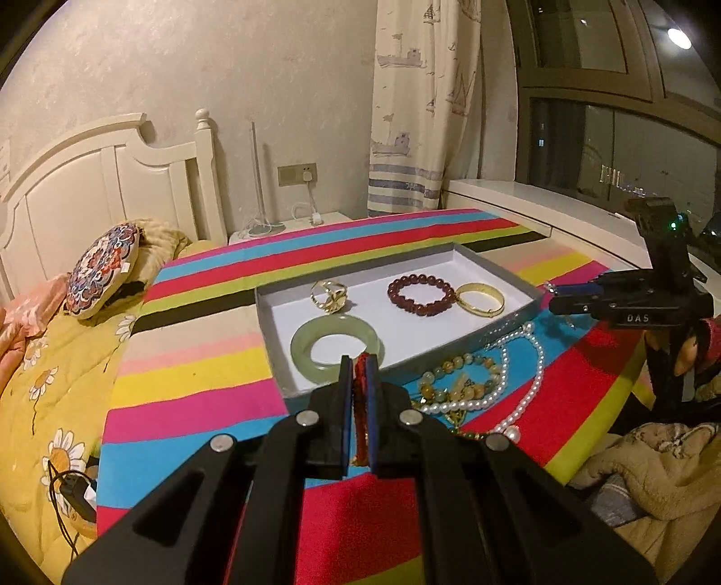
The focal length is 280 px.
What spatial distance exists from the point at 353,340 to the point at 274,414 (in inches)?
4.09

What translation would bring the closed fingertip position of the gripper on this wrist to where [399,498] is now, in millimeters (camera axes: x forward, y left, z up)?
(6, -25, -90)

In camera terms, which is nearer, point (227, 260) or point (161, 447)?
point (161, 447)

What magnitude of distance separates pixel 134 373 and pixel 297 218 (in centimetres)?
107.3

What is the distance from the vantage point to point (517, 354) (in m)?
0.237

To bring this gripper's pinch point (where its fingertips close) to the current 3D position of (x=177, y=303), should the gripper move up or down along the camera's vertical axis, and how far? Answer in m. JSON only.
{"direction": "up", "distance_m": 0.025}

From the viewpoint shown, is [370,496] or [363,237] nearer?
[370,496]

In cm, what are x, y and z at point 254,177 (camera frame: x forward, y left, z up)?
(105.0, 44.9, 50.9)

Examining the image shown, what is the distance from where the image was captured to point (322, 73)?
91.3 centimetres

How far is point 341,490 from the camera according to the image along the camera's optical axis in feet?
0.471

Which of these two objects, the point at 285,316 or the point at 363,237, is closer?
the point at 285,316

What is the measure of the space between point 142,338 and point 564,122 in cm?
157.1

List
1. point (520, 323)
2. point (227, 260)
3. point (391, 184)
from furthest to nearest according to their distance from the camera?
point (391, 184) → point (227, 260) → point (520, 323)

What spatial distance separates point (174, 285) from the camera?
0.391 meters

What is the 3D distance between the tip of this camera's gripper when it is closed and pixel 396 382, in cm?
9.2

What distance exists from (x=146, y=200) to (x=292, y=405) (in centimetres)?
117.2

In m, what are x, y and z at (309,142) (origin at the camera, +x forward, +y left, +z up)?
(1.065, 0.219, 0.670)

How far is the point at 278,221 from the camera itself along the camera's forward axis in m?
1.186

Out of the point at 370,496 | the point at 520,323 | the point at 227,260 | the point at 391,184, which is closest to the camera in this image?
the point at 370,496

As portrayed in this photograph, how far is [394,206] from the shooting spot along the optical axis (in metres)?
0.995

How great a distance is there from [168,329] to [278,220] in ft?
3.226

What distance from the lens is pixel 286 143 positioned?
102.9 centimetres

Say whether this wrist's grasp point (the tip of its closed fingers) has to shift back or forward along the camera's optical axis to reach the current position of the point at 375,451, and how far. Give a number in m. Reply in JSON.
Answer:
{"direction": "back", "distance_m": 0.065}

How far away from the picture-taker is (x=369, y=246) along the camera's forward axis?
477 millimetres

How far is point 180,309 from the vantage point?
0.326 m

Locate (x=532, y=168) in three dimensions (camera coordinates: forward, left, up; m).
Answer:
(0.884, -0.707, 0.521)

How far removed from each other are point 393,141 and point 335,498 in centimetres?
103.1
